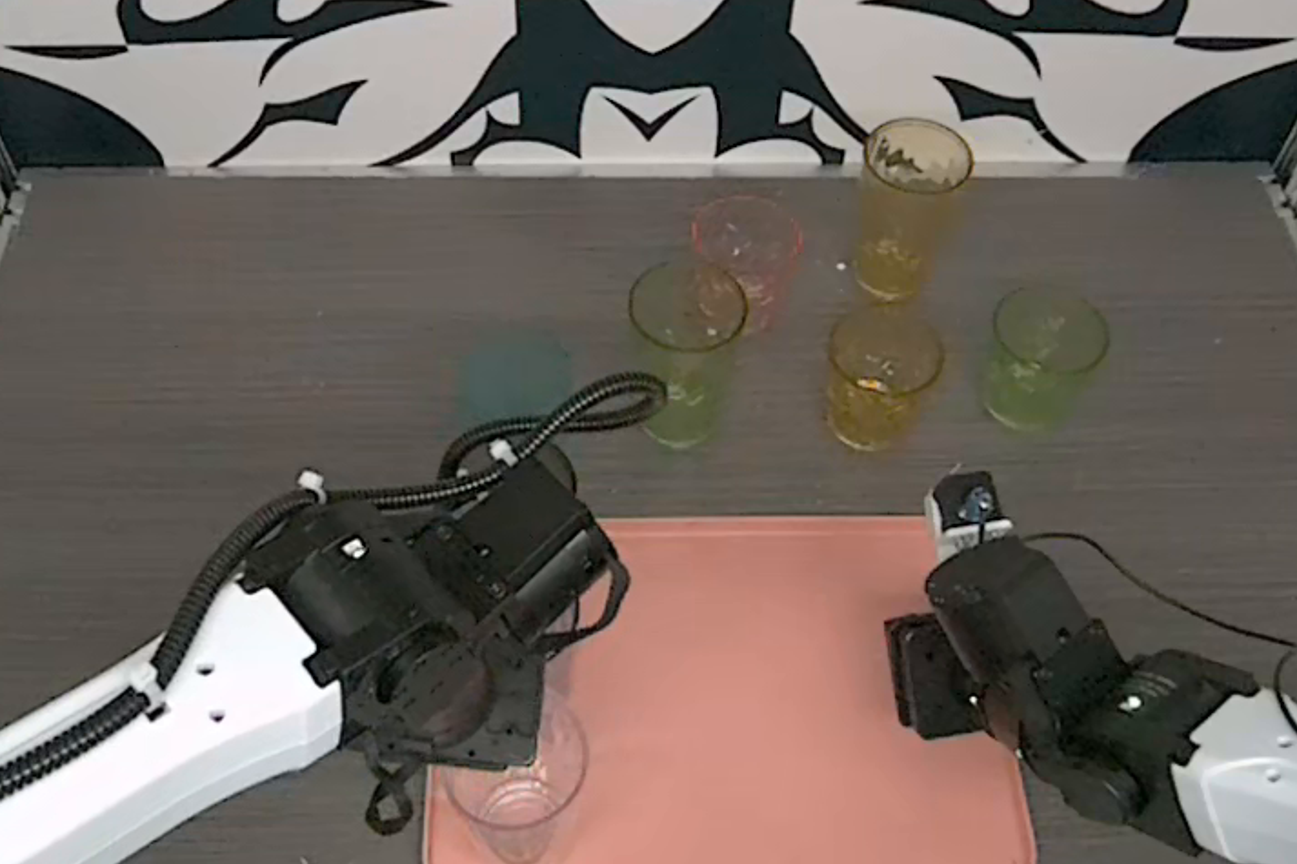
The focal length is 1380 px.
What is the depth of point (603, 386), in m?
0.630
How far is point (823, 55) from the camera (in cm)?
120.6
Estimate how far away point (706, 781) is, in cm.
94.7
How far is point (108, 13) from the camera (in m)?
1.158
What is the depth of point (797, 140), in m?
1.271
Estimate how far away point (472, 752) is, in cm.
67.6
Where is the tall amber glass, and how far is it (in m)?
(908, 210), 1.118 m
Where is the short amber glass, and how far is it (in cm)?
(877, 375), 107.8 cm
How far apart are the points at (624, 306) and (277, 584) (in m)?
0.480
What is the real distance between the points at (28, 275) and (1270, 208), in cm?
111.3
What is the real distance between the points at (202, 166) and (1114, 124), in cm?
84.4
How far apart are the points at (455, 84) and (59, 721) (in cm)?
83.0
